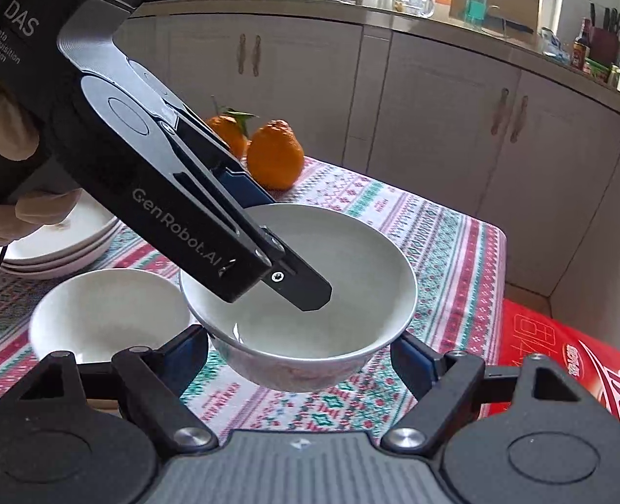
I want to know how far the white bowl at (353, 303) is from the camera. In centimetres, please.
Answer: 17.9 centimetres
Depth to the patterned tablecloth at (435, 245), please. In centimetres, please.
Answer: 44.0 centimetres
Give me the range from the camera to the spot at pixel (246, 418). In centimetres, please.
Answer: 23.3 centimetres
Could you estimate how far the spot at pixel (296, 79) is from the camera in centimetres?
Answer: 106.2 centimetres
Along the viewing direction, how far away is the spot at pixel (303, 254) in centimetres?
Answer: 19.3 centimetres
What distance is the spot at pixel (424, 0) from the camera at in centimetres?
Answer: 88.6 centimetres
